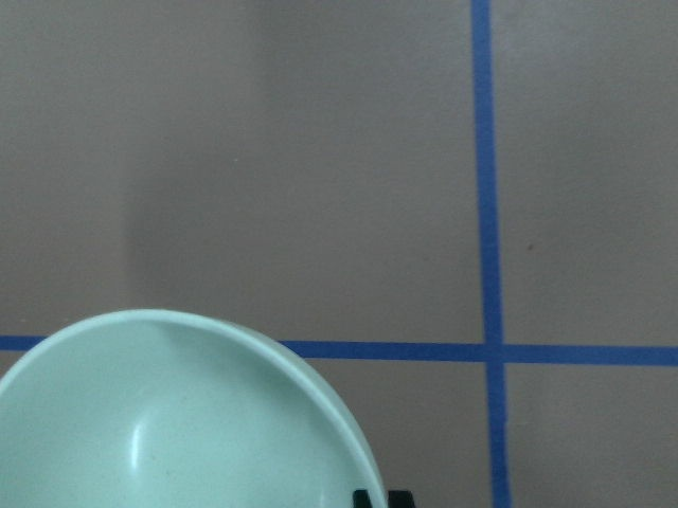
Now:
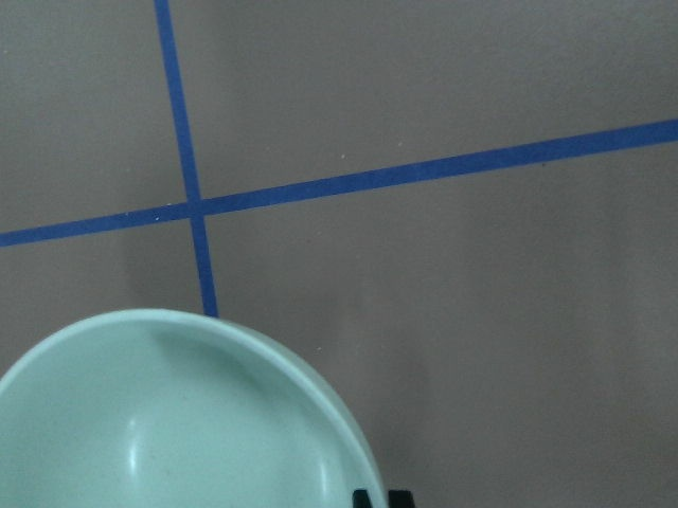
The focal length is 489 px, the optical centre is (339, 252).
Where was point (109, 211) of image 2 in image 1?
out of view
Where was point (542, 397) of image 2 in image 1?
out of view
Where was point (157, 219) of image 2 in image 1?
out of view
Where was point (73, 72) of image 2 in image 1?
out of view
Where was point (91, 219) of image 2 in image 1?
out of view
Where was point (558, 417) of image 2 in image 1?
out of view
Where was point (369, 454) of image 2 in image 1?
moved
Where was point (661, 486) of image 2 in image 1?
out of view
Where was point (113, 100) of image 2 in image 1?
out of view
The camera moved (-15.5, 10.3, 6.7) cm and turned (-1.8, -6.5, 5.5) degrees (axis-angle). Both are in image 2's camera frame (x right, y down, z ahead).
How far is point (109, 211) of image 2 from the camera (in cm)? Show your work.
In image 1: out of view, so can't triangulate
Depth by eye ≈ 32.2 cm
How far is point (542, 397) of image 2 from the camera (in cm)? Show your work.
In image 1: out of view, so can't triangulate
Depth by eye ≈ 24.8 cm
